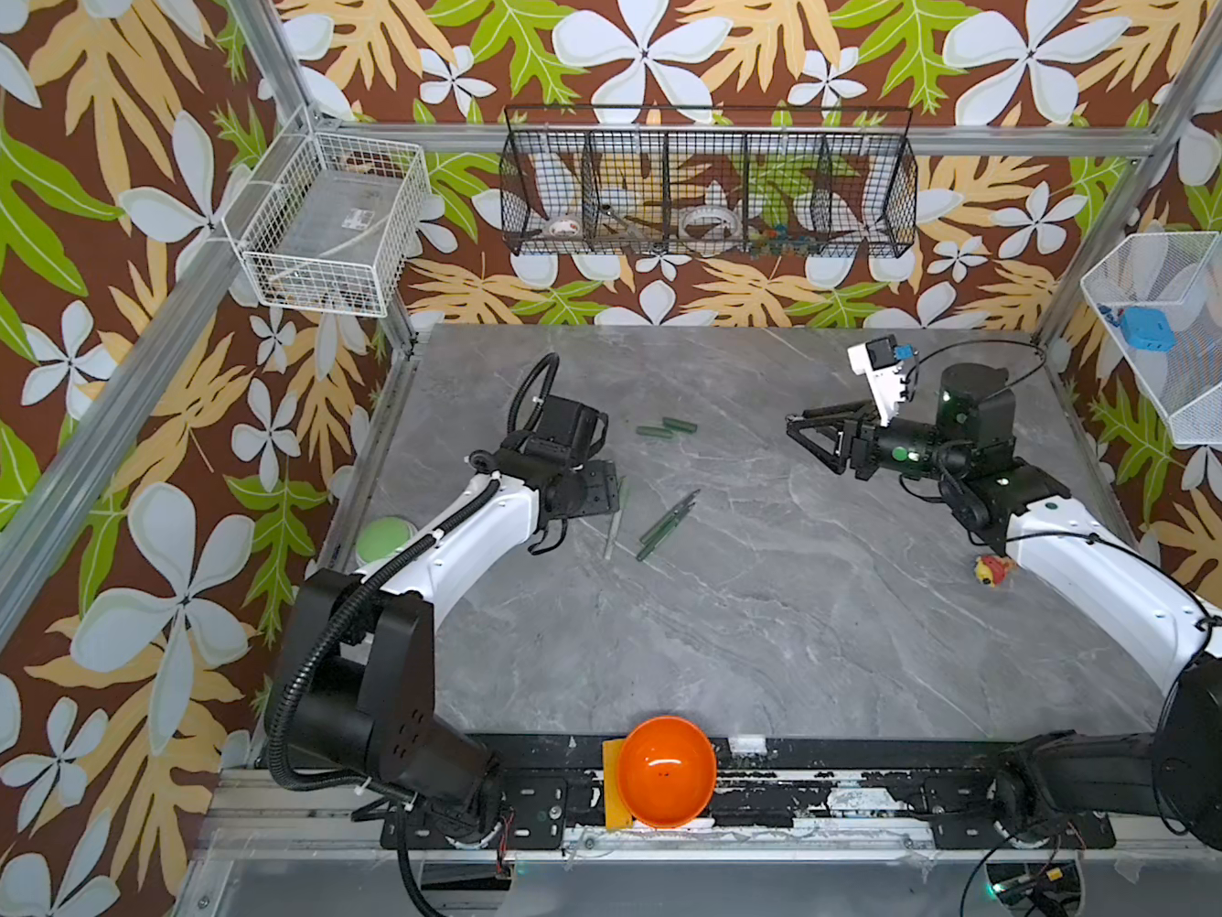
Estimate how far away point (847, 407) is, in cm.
77.0
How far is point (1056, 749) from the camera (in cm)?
61.9
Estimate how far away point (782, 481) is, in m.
1.039
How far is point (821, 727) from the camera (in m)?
0.818
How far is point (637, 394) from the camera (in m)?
1.152
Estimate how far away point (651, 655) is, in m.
0.871
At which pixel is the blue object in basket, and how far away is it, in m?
(1146, 330), 0.865 m
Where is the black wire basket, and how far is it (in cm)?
(717, 182), 100.9 cm
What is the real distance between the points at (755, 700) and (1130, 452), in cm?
69.7
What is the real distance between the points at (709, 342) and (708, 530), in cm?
38.3
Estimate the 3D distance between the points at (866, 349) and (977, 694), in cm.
47.7
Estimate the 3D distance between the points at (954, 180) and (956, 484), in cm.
58.7
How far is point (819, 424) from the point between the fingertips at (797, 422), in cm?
5.5
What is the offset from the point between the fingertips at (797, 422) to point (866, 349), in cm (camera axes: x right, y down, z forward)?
6.2, -7.9, -6.9
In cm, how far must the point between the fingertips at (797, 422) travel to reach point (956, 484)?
19.6
